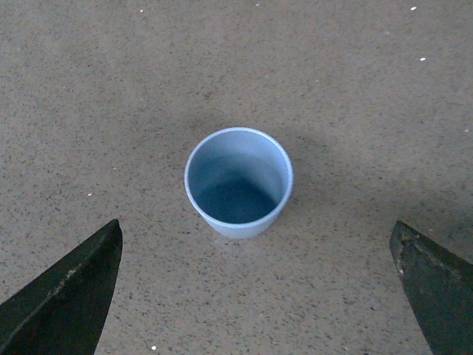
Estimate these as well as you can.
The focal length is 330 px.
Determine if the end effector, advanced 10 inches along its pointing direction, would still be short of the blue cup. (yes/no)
no

